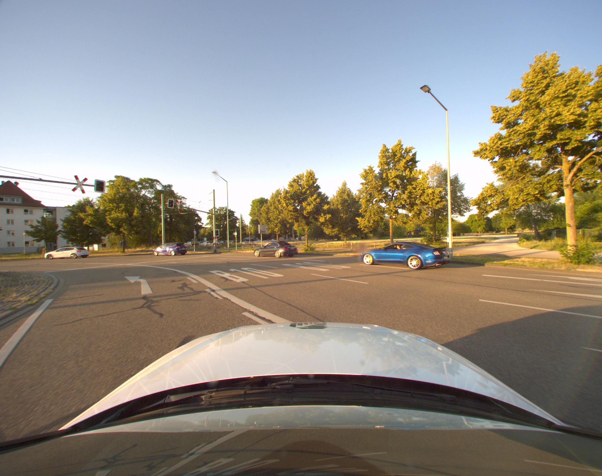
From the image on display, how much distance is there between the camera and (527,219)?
1279 inches

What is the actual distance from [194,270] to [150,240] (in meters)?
41.5

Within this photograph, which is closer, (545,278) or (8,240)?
(545,278)

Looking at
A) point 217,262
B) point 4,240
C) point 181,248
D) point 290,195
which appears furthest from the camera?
point 4,240

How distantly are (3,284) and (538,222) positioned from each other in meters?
50.4

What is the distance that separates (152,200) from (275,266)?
41.7 metres

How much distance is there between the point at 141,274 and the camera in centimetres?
1034

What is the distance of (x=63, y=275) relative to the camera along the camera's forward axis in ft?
35.6

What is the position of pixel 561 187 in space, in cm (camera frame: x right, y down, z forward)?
(1339, -254, 1175)

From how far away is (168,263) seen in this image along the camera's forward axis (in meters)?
15.9

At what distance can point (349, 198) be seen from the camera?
107ft

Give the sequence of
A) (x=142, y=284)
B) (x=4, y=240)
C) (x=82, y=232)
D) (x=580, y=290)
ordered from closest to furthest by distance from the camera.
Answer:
(x=580, y=290)
(x=142, y=284)
(x=82, y=232)
(x=4, y=240)

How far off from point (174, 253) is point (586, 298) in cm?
3156

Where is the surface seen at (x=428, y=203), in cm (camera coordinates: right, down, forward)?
(942, -250, 1716)

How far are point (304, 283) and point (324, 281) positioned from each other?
0.74 meters

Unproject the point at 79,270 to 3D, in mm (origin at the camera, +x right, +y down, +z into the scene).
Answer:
(-12831, 1882, 12807)

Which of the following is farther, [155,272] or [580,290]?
[155,272]

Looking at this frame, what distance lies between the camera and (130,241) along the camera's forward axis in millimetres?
50980

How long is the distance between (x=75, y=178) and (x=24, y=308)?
16642 millimetres

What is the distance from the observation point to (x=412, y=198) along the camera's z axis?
687 inches

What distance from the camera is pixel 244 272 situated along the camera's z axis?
10.6 m

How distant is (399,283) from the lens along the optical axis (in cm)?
744

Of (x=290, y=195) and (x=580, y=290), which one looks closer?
(x=580, y=290)
